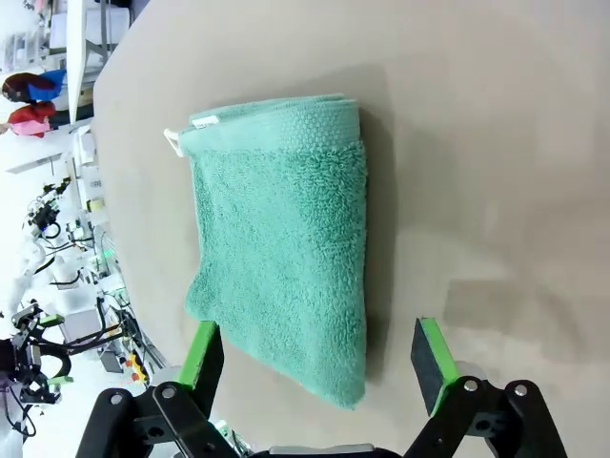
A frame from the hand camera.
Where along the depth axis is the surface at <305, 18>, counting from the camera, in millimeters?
169 millimeters or so.
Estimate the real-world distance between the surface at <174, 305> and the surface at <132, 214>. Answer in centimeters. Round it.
My estimate is 18 centimeters.
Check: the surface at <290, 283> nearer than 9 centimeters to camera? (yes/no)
no
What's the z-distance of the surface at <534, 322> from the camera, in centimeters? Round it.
About 12 centimeters.
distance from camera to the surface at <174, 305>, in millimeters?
467 millimeters, roughly.
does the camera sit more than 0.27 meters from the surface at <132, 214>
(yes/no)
yes
